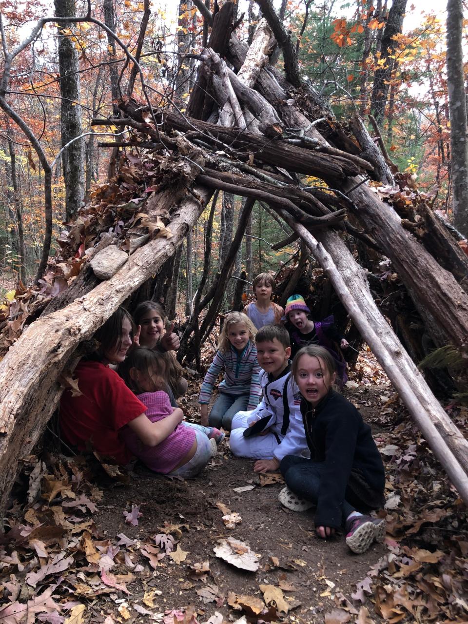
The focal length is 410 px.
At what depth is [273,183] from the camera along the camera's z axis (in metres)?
4.51

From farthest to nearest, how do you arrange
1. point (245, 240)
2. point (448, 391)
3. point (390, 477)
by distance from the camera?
point (245, 240)
point (448, 391)
point (390, 477)

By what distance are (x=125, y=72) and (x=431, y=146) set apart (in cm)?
1168

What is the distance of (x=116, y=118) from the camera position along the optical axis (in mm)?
5172

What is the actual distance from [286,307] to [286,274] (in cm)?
185

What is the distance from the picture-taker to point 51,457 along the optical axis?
2873 mm

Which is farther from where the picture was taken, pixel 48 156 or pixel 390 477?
pixel 48 156

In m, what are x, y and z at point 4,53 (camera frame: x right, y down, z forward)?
(-2.06, -2.32, 3.71)

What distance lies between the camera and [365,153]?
5.29 m

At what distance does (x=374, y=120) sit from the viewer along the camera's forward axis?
592 centimetres

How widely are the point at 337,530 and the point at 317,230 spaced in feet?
9.42

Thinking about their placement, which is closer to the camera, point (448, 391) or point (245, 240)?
point (448, 391)

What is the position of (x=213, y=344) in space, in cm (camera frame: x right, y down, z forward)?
(-40, 64, 800)

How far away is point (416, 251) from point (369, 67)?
32.6ft

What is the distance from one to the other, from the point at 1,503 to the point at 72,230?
2.73 metres

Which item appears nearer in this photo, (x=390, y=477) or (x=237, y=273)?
(x=390, y=477)

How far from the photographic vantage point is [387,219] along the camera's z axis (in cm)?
435

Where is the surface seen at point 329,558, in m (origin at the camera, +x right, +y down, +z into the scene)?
(0.58, 1.51, 2.53)

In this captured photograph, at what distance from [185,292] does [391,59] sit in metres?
9.98

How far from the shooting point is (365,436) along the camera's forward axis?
306 cm

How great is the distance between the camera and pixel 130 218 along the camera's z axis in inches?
157

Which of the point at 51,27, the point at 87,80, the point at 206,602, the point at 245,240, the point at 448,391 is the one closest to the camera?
the point at 206,602

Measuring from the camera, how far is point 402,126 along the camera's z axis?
1594cm
